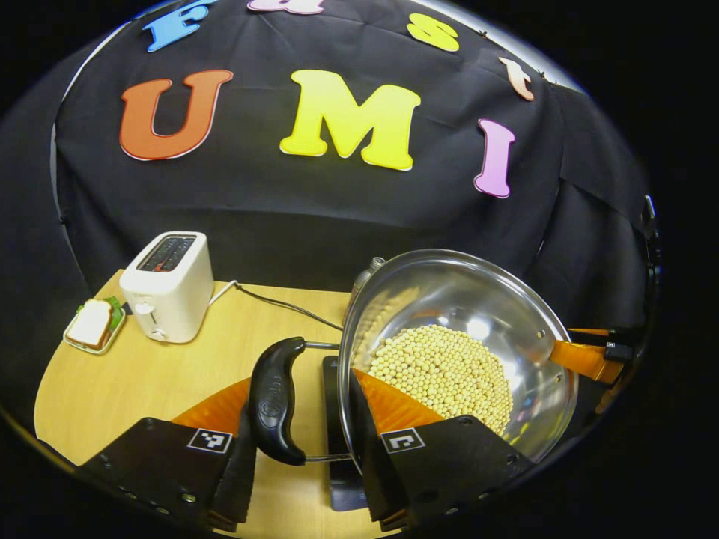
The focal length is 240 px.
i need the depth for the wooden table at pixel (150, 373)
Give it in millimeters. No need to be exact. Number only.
245
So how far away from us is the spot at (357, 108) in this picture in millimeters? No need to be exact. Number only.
466
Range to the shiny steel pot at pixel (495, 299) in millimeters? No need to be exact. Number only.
228
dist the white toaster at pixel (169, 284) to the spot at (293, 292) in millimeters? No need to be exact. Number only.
301
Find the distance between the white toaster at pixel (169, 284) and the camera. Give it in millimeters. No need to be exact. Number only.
266
